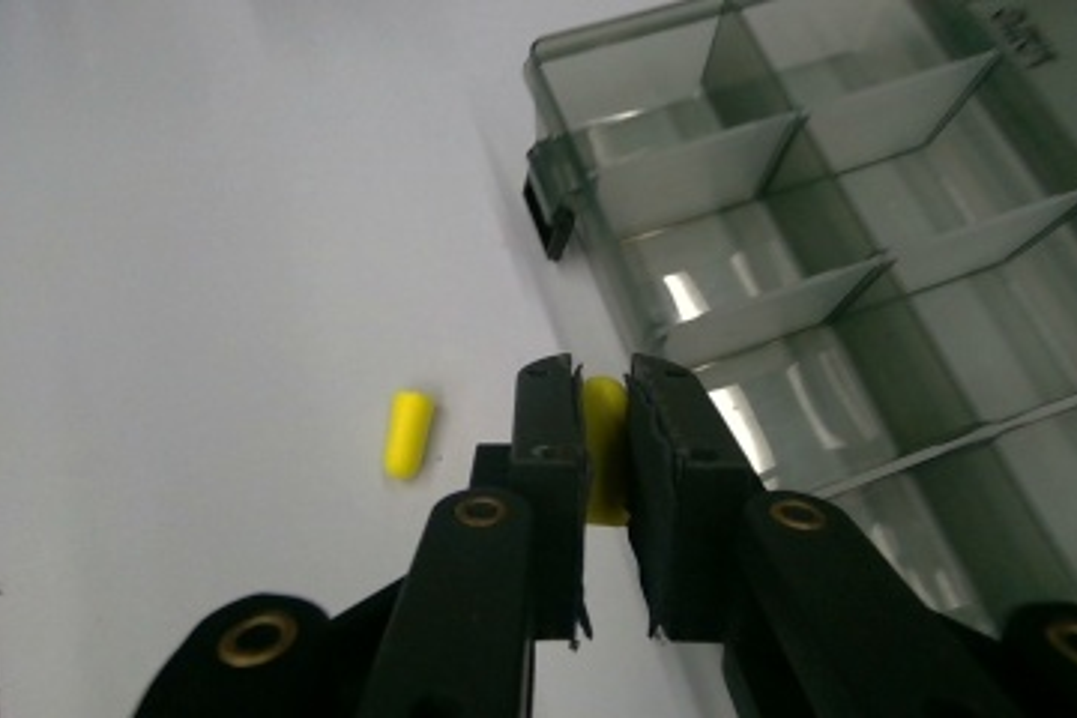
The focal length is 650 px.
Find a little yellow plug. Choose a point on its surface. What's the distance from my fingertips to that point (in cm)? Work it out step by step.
Where the fingertips would meet: pixel (585, 396), depth ≈ 11.2 cm
Little yellow plug: pixel (414, 405), depth ≈ 18.6 cm
Forward = object depth - fingertip depth = 18.6 - 11.2 = 7.4 cm
Right of the fingertips ≈ -4.3 cm
Down from the fingertips ≈ 0.7 cm
Total distance = sqrt(forward^2 + right^2 + down^2) = sqrt(7.4^2 + (-4.3)^2 + 0.7^2) = 8.6 cm
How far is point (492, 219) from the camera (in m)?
0.22
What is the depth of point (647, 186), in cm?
18.8
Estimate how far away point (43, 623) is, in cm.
18.2
